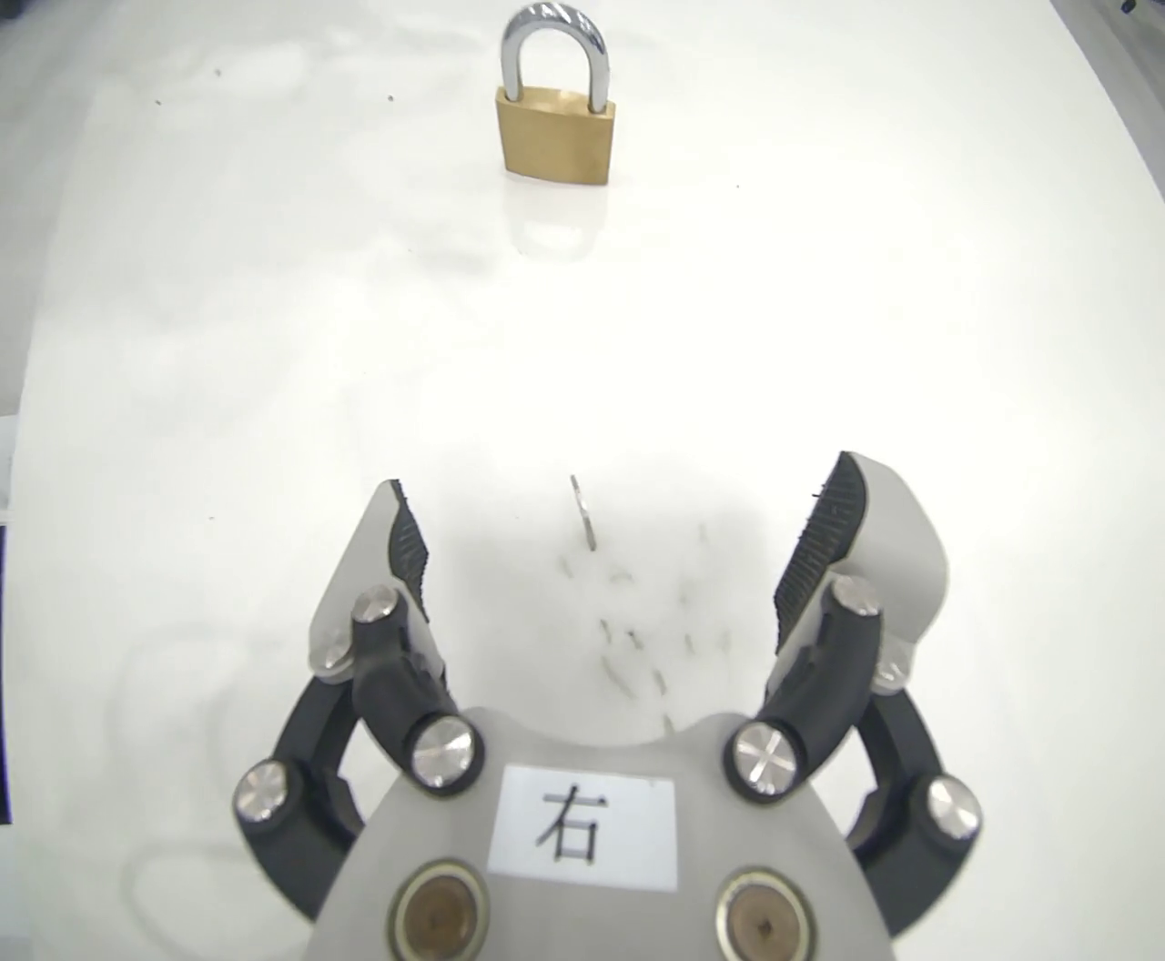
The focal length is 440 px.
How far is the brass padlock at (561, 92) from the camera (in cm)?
16.3
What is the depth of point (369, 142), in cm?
18.4
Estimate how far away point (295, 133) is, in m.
0.183
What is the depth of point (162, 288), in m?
0.163
